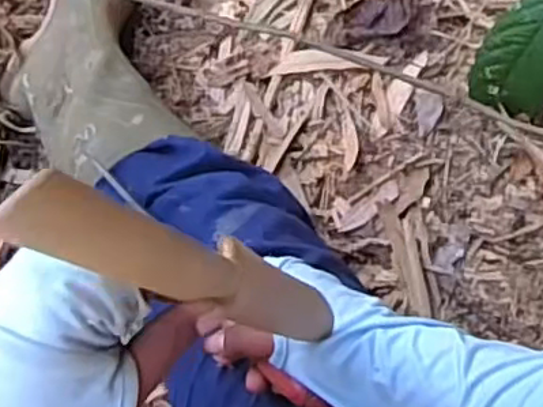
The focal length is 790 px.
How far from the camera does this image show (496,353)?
47.0 centimetres

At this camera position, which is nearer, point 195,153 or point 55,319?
point 55,319

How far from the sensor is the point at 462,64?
2.877 ft

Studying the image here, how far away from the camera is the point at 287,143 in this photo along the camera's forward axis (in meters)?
0.873

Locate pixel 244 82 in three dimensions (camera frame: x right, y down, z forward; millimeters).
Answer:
(-32, -140, 917)

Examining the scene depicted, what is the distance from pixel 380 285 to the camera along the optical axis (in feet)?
2.528

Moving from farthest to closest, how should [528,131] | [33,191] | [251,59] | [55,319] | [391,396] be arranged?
[251,59] > [528,131] > [391,396] > [55,319] > [33,191]

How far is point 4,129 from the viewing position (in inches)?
37.77

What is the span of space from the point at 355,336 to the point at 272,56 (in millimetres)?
528

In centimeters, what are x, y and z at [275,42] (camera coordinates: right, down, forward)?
(0.5, -19.3, 95.4)

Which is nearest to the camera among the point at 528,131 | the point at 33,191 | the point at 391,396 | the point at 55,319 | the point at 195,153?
the point at 33,191

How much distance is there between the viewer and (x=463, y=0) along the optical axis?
922 mm

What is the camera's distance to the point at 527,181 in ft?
2.590

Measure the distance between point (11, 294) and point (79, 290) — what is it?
34mm

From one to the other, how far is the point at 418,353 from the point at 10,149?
641 millimetres

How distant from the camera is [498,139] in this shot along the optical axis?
2.698 ft

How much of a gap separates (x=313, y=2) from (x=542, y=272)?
0.436 meters

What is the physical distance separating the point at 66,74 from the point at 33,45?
0.327 ft

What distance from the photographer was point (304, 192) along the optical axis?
84.2 cm

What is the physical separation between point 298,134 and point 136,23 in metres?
0.317

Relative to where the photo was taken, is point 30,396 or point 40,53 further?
point 40,53

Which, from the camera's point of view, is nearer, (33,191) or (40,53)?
(33,191)

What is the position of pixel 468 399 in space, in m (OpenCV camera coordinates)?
(0.115, 0.115, 0.456)
